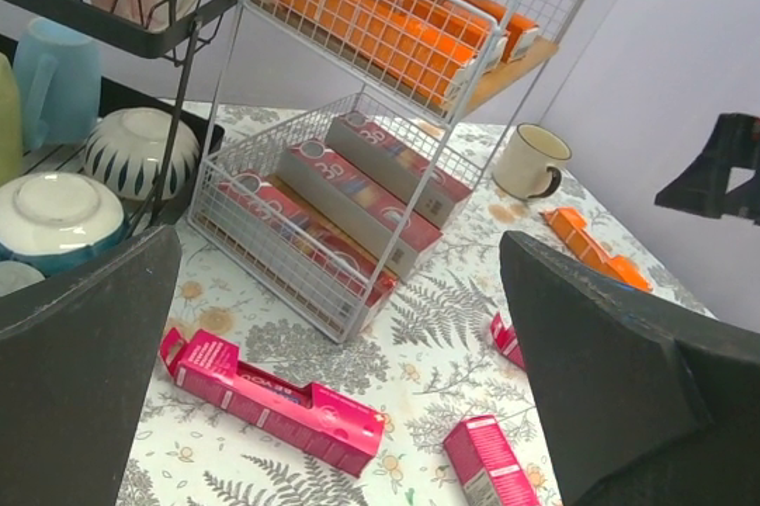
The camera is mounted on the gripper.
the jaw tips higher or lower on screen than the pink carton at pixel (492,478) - higher
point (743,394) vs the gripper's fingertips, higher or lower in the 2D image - lower
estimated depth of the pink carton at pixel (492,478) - 40.6 cm
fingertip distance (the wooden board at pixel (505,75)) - 35.8 cm
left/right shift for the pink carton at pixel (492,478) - right 11.2 cm
